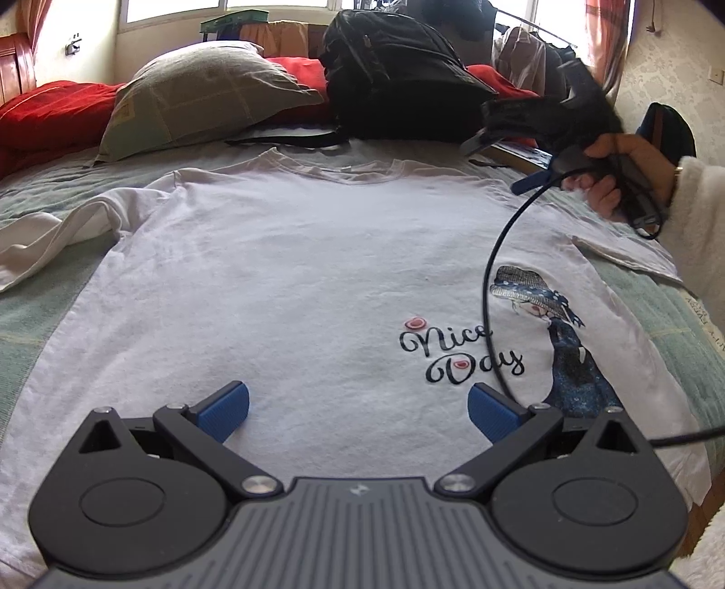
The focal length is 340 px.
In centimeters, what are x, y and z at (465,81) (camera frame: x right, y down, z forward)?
(20.2, -42.6, 51.7)

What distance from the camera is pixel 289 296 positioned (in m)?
0.210

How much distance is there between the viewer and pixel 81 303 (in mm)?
176

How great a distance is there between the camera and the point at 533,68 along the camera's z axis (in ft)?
4.417

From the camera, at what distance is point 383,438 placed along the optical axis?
144mm

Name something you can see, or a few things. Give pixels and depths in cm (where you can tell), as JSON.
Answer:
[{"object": "white T-shirt", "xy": [290, 272], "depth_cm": 22.9}, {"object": "pale green bedspread", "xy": [32, 326]}, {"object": "grey pillow", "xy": [199, 95], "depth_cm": 48.7}, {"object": "black backpack", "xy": [399, 72], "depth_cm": 48.9}]

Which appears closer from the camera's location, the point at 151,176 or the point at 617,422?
the point at 617,422

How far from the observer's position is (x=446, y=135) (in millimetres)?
629

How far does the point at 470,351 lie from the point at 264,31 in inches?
72.86

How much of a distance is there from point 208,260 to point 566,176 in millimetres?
326

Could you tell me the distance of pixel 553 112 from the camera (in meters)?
0.237

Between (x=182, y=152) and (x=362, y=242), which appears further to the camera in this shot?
(x=182, y=152)

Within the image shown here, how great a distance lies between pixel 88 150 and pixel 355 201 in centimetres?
67.1

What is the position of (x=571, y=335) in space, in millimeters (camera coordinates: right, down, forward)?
(156, 22, 212)

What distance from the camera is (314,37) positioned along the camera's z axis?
53.27 inches

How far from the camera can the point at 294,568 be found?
0.039 metres

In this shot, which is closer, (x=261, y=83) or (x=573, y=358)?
(x=573, y=358)

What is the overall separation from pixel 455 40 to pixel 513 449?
79.15 inches
